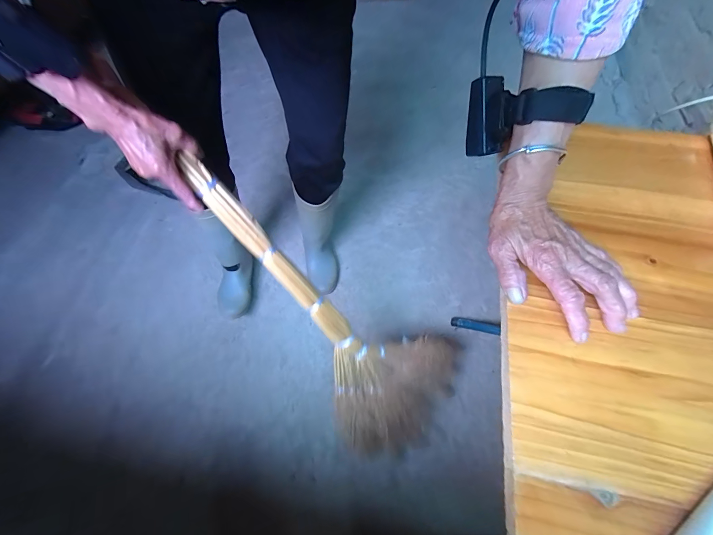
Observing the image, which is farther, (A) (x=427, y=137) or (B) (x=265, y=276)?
(A) (x=427, y=137)

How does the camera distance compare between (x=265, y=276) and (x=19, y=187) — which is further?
(x=19, y=187)

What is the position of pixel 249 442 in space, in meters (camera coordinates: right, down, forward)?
(-0.250, 0.408, 0.703)

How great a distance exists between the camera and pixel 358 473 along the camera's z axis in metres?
0.66

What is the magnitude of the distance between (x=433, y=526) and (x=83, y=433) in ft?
2.70

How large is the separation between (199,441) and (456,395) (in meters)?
0.62

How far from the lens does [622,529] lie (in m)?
0.20

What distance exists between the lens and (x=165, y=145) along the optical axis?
1.266 feet

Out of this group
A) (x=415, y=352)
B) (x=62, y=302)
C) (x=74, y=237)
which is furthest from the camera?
(x=74, y=237)

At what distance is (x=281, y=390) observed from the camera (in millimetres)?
767

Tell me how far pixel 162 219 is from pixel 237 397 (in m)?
0.65

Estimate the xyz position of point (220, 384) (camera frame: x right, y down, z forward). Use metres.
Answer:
(-0.346, 0.296, 0.764)

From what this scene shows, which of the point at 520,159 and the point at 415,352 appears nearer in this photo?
the point at 520,159

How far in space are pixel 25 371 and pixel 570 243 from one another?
46.66 inches

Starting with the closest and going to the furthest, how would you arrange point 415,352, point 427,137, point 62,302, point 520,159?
point 520,159, point 415,352, point 62,302, point 427,137

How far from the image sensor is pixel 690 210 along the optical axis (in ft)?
1.06

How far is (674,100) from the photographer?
3.097 ft

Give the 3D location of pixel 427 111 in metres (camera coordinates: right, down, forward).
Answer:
(0.342, -0.755, 1.460)

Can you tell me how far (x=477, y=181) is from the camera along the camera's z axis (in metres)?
1.07

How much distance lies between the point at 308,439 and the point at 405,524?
0.26 m

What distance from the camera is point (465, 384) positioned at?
30.31 inches

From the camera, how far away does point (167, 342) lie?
2.643 ft

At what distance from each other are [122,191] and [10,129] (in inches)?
23.26
